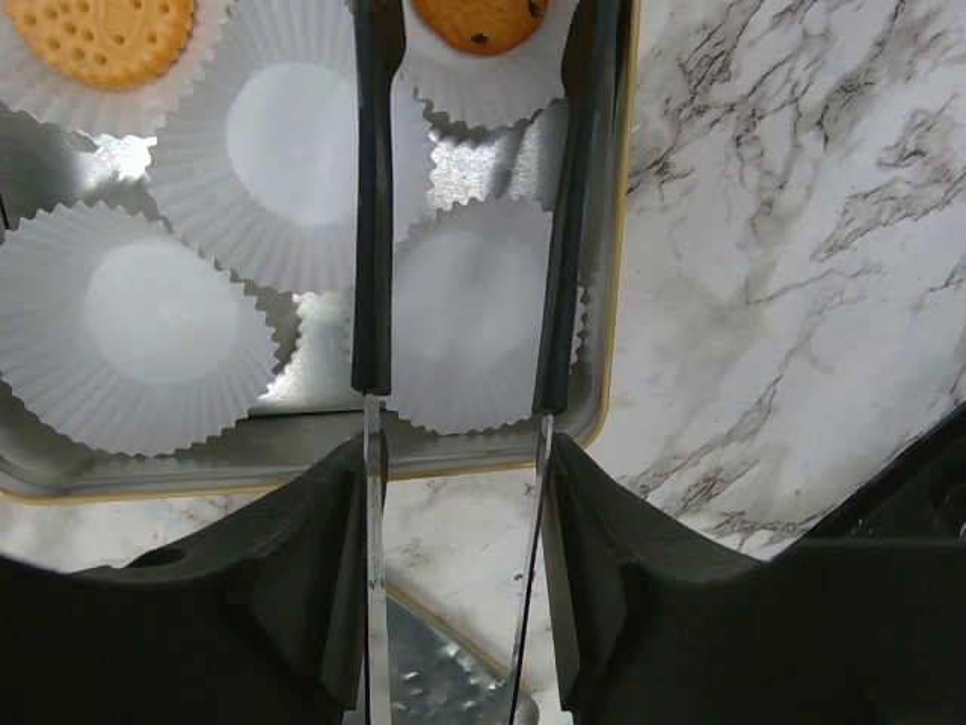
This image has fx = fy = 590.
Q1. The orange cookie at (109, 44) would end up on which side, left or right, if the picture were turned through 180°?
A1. Right.

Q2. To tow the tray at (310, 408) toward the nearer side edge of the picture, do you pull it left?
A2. Yes.

